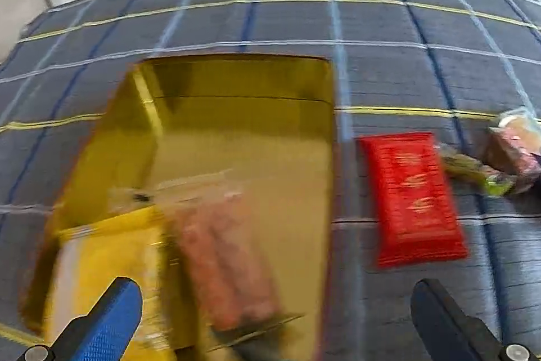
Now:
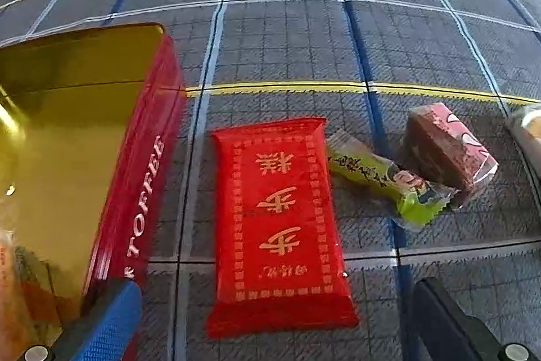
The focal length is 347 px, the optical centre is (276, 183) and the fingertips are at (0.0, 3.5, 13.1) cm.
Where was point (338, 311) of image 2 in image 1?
[458, 248]
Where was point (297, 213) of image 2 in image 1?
[428, 189]
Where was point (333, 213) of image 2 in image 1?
[447, 190]
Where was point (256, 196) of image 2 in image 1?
[400, 178]
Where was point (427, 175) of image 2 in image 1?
[497, 169]
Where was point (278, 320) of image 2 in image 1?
[422, 253]
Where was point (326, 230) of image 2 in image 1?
[447, 199]
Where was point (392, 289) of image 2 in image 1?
[482, 238]
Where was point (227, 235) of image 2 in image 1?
[386, 202]
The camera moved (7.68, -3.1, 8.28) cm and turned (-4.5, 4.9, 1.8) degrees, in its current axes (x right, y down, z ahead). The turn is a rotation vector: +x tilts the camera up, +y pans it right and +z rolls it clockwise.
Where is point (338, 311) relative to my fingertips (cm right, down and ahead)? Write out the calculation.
Same point in image 1: (458, 248)
Lens distortion: significant, but it mostly cancels in the depth
With the camera's turn undone = (458, 248) rotated by (4.5, -4.9, -1.8) degrees = (421, 213)
Disparity in y = 213 − 311 = -98 px
Pixels from centre = 213 − 183 = 30 px
Depth = (focal length × move down − pixels from centre × move ahead) ÷ disparity = (347 × (-3.1) − 30 × 8.28) ÷ (-98) = (-1075.7 − 248.4) ÷ (-98) = -1324.1 ÷ (-98) = 13.5 cm
Right of the camera ≈ 2.6 cm
Down from the camera ≈ 5.3 cm
From the fingertips = (right, down, depth) − fingertips = (2.6, 5.3, 13.5) − (0.0, 3.5, 13.1) = (2.6, 1.8, 0.4) cm
Would closing now pinch that exact spot? no
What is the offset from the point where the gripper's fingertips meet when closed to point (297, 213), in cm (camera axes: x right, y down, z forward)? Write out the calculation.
Same point in image 1: (428, 189)
Lens distortion: too large to triangulate
Depth by eye ≈ 15.3 cm
Right of the camera = (x − centre x) × depth ÷ focal length = (297 − 276) × 15.3 ÷ 347 = 0.9 cm
Down from the camera = (y − centre y) × depth ÷ focal length = (213 − 183) × 15.3 ÷ 347 = 1.3 cm
From the fingertips = (right, down, depth) − fingertips = (0.9, 1.3, 15.3) − (0.0, 3.5, 13.1) = (0.9, -2.2, 2.2) cm
Would closing now pinch that exact spot? no
